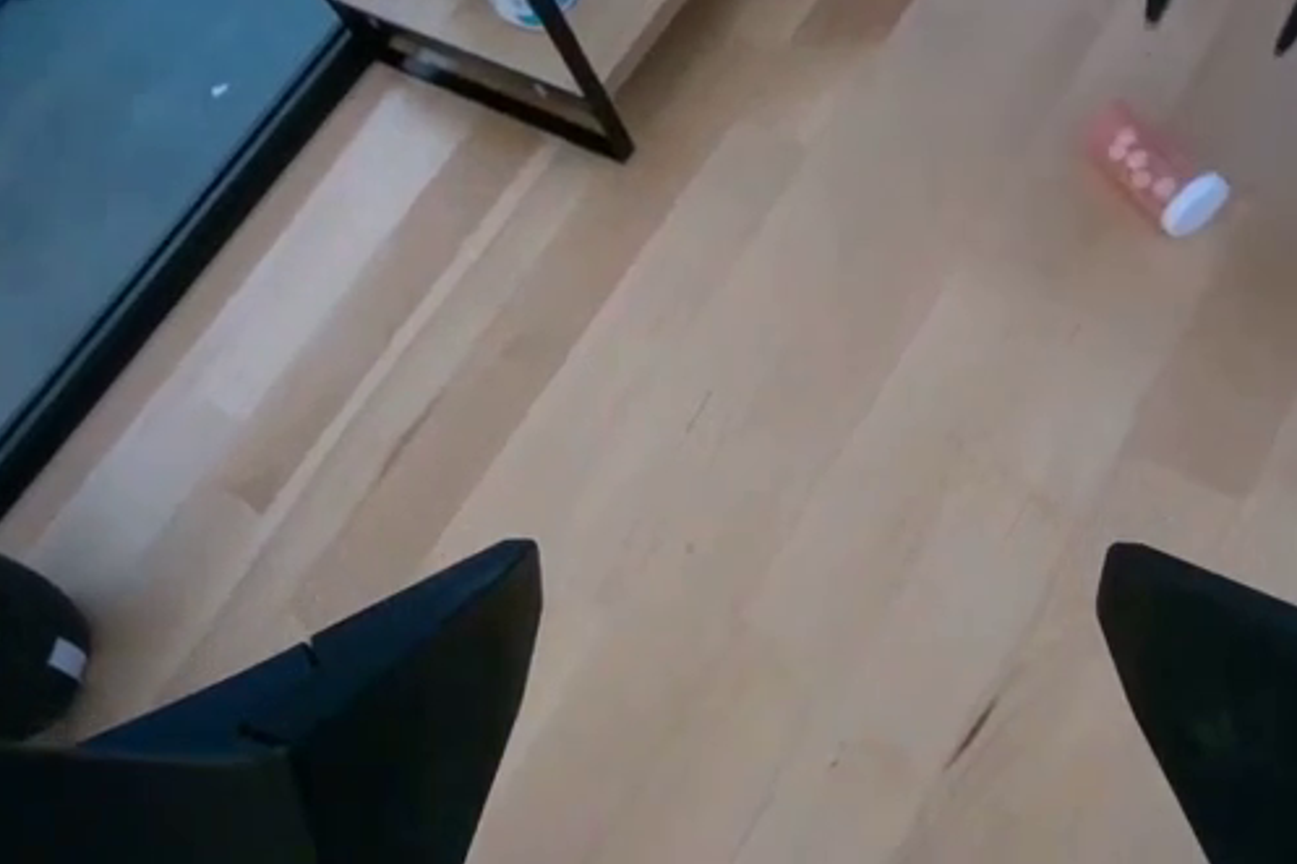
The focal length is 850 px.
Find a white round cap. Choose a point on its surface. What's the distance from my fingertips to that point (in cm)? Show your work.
Where the fingertips would meet: pixel (818, 595), depth ≈ 11.0 cm
White round cap: pixel (1199, 199), depth ≈ 35.4 cm
Forward = object depth − fingertip depth = 35.4 − 11.0 = 24.4 cm
Right of the fingertips ≈ 18.4 cm
Down from the fingertips ≈ -12.4 cm
Distance = √(forward² + right² + down²) = √(24.4² + 18.4² + (-12.4)²) = 33.0 cm
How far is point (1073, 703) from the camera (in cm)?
30.2
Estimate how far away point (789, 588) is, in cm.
34.2
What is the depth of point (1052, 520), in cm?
32.6
